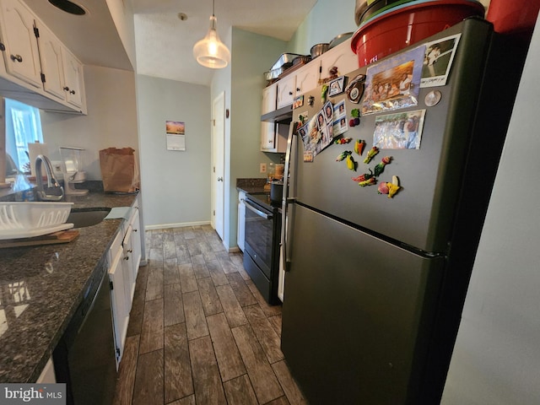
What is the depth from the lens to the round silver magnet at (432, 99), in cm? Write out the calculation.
Opposite edges: (424, 98), (441, 98)
Actual size across the view: about 4.6 cm
Size in pixels = 441 - 424 = 17 px
Focal length: about 230 px
Depth = focal length * actual size / size in pixels = 230 * 4.6 / 17 = 62.2 cm
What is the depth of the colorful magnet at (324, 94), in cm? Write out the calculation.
Opposite edges: (325, 84), (323, 104)
Actual size across the view: about 9.1 cm
Size in pixels = sqrt((325 - 323)^2 + (104 - 84)^2) = 20 px
Depth = focal length * actual size / size in pixels = 230 * 9.1 / 20 = 104.7 cm
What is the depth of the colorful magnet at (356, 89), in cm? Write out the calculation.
Opposite edges: (360, 74), (351, 102)
Actual size across the view: about 11.2 cm
Size in pixels = sqrt((360 - 351)^2 + (102 - 74)^2) = 29 px
Depth = focal length * actual size / size in pixels = 230 * 11.2 / 29 = 88.8 cm
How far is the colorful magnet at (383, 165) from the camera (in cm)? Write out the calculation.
Opposite edges: (391, 156), (374, 175)
Actual size across the view: about 8.2 cm
Size in pixels = sqrt((391 - 374)^2 + (175 - 156)^2) = 25 px
Depth = focal length * actual size / size in pixels = 230 * 8.2 / 25 = 75.4 cm
